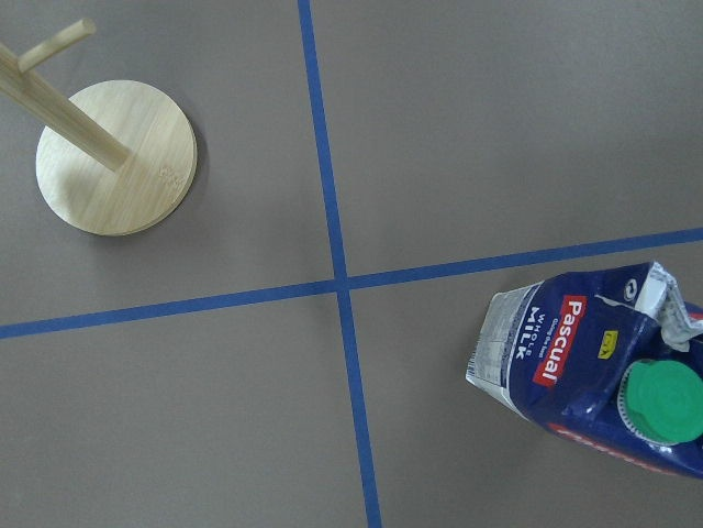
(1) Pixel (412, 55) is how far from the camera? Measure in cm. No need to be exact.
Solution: Approx. 42 centimeters.
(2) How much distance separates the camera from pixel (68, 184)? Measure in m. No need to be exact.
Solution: Approx. 0.40 meters.
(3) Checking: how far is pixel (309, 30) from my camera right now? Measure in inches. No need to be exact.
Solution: Approx. 17 inches.
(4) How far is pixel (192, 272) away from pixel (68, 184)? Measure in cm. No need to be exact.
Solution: Approx. 12 centimeters.
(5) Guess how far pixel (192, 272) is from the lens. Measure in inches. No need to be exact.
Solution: Approx. 16 inches.
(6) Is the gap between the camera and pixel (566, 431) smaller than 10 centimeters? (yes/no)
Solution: No.
